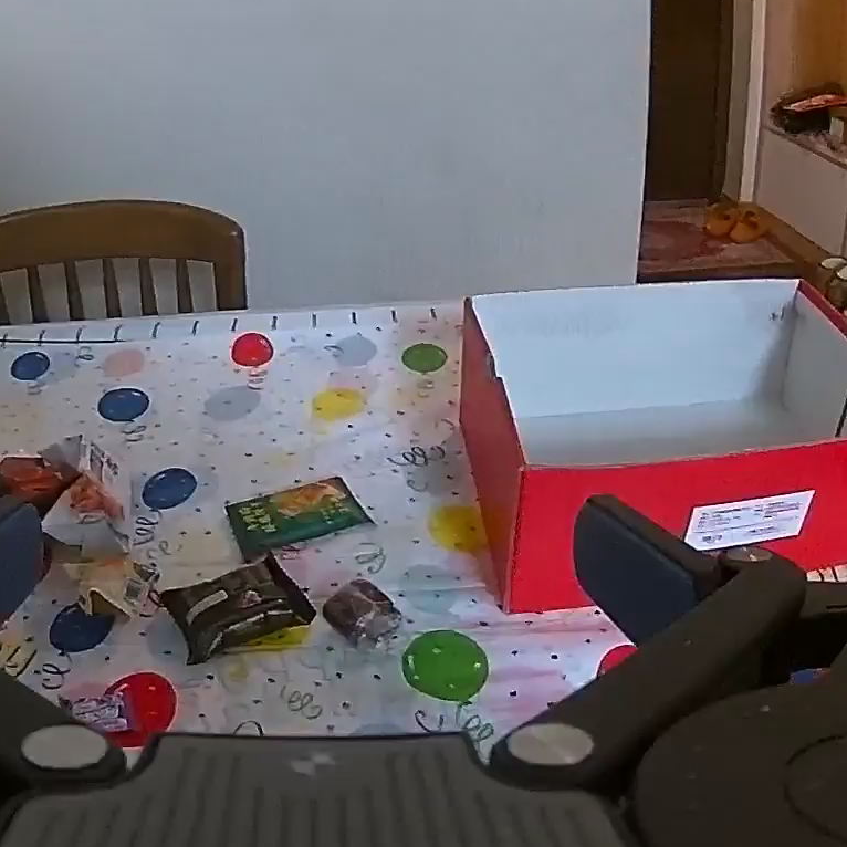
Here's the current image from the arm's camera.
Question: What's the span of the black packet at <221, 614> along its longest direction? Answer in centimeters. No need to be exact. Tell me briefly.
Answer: Roughly 7 centimetres at its longest.

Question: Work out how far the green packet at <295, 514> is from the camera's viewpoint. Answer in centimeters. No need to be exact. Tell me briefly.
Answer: Maybe 52 centimetres.

